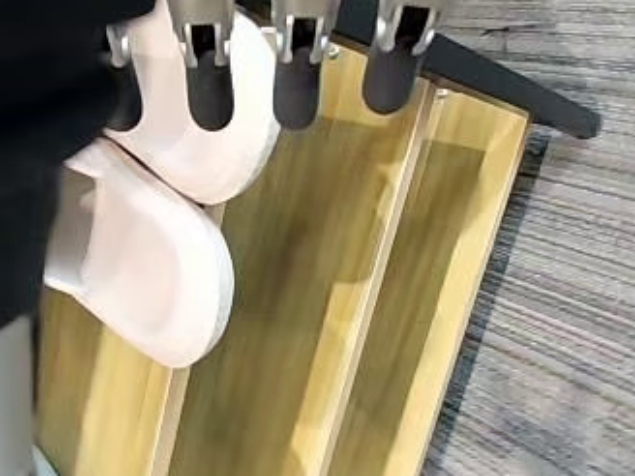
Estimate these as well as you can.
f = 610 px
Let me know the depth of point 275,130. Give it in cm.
26.3 cm, roughly.
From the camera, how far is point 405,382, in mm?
626 mm, roughly.
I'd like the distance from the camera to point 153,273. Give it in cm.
Depth: 29.5 cm.
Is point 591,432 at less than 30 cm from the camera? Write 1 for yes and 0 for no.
0
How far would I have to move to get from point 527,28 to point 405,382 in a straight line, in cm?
About 37.2 cm apart.
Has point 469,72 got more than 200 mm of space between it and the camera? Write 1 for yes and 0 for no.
1
